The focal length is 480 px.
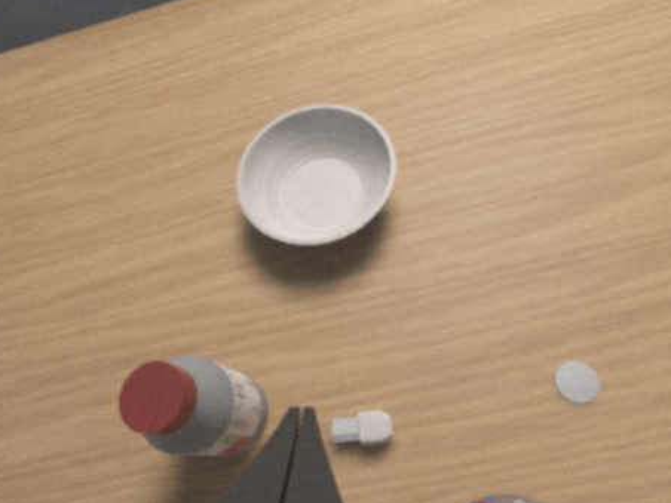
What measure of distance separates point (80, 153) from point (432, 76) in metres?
0.288

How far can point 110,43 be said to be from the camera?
43.9cm

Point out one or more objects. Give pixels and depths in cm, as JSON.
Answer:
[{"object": "bowl", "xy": [316, 174], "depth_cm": 33.9}, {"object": "bottle", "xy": [193, 407], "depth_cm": 21.0}, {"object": "plug", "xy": [364, 428], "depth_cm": 25.9}, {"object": "coin", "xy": [576, 382], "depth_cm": 26.0}]

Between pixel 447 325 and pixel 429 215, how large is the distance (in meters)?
0.074

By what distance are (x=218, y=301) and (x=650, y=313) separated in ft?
0.847

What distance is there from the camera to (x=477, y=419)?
0.863 ft

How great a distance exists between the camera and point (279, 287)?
315 mm

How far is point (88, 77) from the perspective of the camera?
1.399 ft

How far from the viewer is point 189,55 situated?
0.415 m

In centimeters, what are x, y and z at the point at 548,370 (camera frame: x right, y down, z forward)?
(11.8, 6.6, 26.6)

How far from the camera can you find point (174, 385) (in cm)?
20.4

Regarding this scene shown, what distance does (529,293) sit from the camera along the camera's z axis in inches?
11.20

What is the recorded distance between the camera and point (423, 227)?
0.313m

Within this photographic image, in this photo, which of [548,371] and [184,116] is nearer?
[548,371]

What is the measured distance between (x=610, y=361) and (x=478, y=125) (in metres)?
0.173

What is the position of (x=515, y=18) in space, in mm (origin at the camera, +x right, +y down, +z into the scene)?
(138, -178, 367)

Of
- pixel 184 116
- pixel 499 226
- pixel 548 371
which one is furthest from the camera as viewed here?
pixel 184 116
